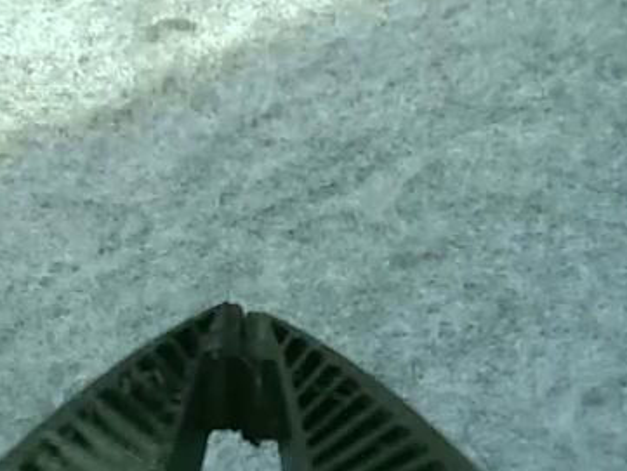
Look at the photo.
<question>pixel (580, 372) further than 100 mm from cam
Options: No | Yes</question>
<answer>Yes</answer>
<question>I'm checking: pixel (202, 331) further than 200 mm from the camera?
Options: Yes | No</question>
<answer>No</answer>
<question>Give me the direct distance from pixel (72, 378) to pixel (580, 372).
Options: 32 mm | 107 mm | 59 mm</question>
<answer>107 mm</answer>
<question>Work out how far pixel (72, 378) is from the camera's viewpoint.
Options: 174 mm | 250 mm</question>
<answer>174 mm</answer>
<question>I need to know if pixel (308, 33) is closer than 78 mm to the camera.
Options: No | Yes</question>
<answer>No</answer>
